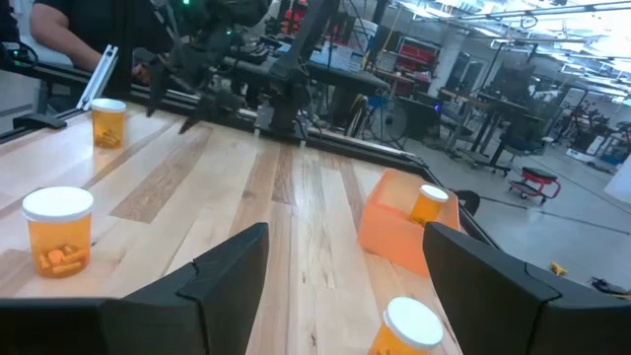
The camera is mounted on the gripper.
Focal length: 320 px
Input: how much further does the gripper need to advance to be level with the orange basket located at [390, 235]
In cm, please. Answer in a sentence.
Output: Only counting the approach direction, the orange basket located at [390, 235] is forward of the fingertip plane by 27.5 centimeters.
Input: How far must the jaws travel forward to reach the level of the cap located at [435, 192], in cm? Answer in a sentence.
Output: In the pointing direction, the distance still to close between the jaws and the cap located at [435, 192] is 38.2 centimeters.
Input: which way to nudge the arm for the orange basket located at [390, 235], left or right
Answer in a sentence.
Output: In the photo, the orange basket located at [390, 235] is found to the right of the gripper.
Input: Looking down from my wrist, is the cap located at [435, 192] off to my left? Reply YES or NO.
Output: NO
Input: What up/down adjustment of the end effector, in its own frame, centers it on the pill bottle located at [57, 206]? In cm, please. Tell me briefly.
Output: Move 5.4 centimeters down.
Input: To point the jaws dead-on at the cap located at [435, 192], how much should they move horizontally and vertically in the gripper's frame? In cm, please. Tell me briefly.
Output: It's 18.3 centimeters right and 14.8 centimeters down.
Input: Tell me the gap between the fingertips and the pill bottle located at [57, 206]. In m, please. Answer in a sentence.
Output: The pill bottle located at [57, 206] lies roughly 0.260 meters from the fingertips.
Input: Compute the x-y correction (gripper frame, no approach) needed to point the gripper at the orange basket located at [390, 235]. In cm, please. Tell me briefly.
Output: Shift 8.8 centimeters right and 16.3 centimeters down.
